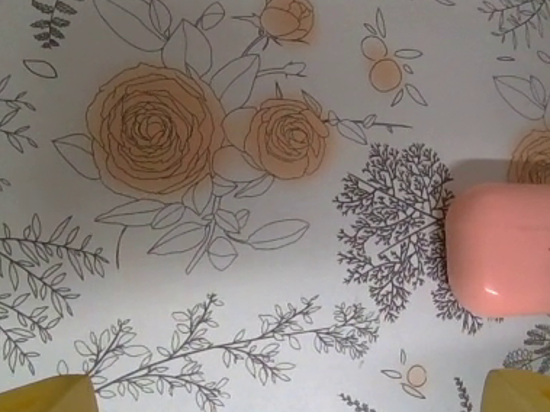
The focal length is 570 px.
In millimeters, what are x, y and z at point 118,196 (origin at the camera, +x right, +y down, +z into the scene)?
(-45, -3, 163)

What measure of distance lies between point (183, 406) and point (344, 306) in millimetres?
58

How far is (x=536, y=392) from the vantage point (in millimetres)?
81

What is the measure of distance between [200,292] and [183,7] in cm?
8.7

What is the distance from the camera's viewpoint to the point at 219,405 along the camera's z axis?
0.554ft

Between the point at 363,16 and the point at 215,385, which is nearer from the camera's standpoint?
the point at 215,385

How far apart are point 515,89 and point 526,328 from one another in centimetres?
8.9

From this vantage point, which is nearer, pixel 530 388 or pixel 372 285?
pixel 530 388

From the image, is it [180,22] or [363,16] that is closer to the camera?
[180,22]

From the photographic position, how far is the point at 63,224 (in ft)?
0.518

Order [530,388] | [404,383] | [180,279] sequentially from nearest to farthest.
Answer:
[530,388] < [180,279] < [404,383]

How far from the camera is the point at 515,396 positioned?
0.268 feet

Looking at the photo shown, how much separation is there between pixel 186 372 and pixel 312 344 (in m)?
0.040

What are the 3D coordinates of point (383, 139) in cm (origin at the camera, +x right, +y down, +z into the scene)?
(3.7, -2.2, 19.1)

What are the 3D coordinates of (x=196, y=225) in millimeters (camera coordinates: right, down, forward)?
(-23, 6, 170)

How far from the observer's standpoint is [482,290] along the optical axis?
0.591 feet

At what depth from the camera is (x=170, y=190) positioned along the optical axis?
0.168 meters

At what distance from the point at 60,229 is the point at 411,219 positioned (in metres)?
0.112

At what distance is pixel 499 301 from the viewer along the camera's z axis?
7.13 inches

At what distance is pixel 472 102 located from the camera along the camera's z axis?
0.204 metres

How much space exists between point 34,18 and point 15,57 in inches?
0.50

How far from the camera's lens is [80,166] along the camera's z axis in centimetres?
16.0

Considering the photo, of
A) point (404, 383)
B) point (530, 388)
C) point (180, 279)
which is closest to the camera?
point (530, 388)
